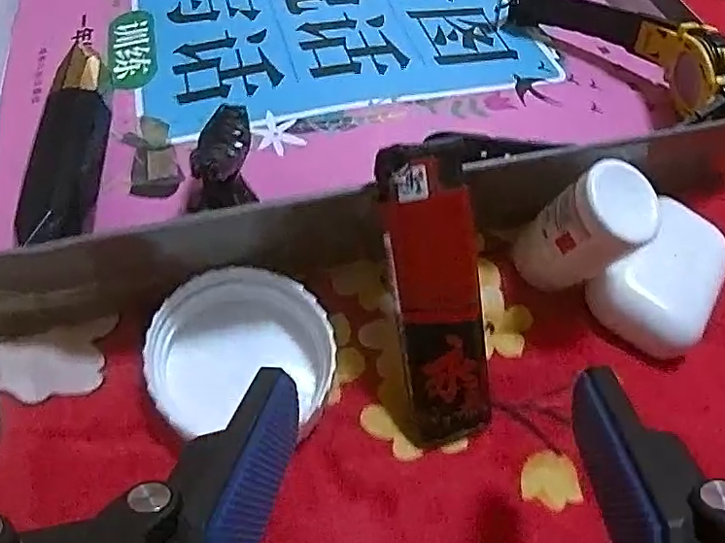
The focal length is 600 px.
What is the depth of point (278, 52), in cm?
21.4
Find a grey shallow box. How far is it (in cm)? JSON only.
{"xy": [348, 217], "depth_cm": 15.6}
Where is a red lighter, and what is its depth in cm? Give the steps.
Pixel: (435, 314)
Edges: (395, 296), (480, 290)
Span in pixels = sqrt((480 - 395)^2 + (296 - 290)^2) = 85 px
True span ≈ 2.2 cm
Distance = focal length * true span / span in pixels = 600 * 2.2 / 85 = 15.5 cm
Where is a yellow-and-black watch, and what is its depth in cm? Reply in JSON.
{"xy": [689, 51], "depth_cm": 21.9}
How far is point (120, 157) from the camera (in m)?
0.173
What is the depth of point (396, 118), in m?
0.206
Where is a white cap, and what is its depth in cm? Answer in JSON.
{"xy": [236, 348], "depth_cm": 14.9}
